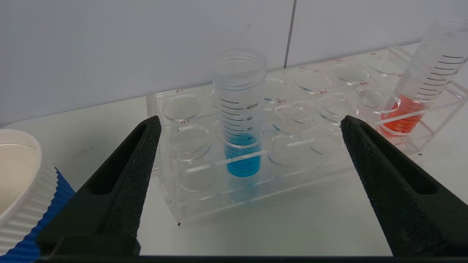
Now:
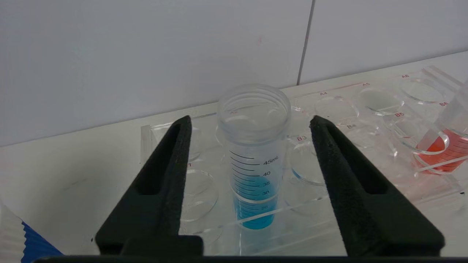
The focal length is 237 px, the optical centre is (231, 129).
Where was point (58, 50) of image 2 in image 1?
[69, 30]
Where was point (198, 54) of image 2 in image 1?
[194, 36]
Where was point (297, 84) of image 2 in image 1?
[284, 66]
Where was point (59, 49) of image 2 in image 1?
[69, 30]
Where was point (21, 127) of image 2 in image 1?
[33, 103]
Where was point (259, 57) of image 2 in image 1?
[249, 41]
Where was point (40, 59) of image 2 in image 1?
[52, 39]
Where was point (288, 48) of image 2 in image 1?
[275, 33]
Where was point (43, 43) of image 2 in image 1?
[56, 24]
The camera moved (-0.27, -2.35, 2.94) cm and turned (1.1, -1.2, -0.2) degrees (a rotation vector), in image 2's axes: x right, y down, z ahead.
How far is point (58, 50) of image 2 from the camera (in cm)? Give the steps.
In image 1: (69, 30)
Lens distortion: small
With the camera's turn undone = (69, 30) rotated by (-1.1, 1.2, 0.2) degrees = (78, 36)
Parallax in x = 78 − 58 = 20 px
Pixels from centre = 78 − 231 = -153 px
Depth = (focal length × move right − pixels from centre × move ahead) ÷ parallax = (237 × (-0.27) − (-153) × 2.94) ÷ 20 = (-63.99 − (-449.82)) ÷ 20 = 385.83 ÷ 20 = 19.3 cm
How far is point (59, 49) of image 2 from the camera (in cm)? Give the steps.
In image 1: (69, 30)
Lens distortion: small
With the camera's turn undone = (69, 30) rotated by (-1.1, 1.2, 0.2) degrees = (78, 36)
Parallax in x = 78 − 59 = 19 px
Pixels from centre = 78 − 231 = -153 px
Depth = (focal length × move right − pixels from centre × move ahead) ÷ parallax = (237 × (-0.27) − (-153) × 2.94) ÷ 19 = (-63.99 − (-449.82)) ÷ 19 = 385.83 ÷ 19 = 20.3 cm
